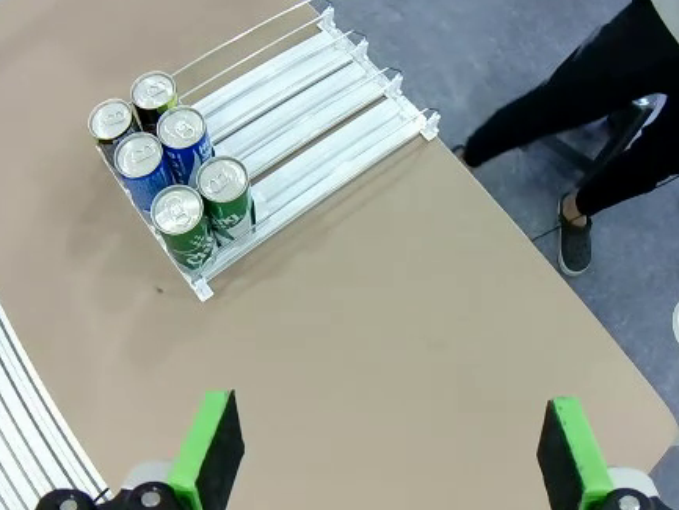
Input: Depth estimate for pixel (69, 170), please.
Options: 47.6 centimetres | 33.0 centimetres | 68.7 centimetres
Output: 68.7 centimetres
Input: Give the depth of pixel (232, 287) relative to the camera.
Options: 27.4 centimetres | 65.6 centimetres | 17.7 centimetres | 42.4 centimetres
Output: 65.6 centimetres
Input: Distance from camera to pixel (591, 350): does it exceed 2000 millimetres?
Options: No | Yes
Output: No
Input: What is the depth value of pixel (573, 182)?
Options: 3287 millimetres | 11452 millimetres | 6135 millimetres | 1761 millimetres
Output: 1761 millimetres
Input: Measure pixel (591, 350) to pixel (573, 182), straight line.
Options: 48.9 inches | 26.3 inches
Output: 48.9 inches
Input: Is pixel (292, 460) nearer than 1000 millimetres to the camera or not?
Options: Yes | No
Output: Yes
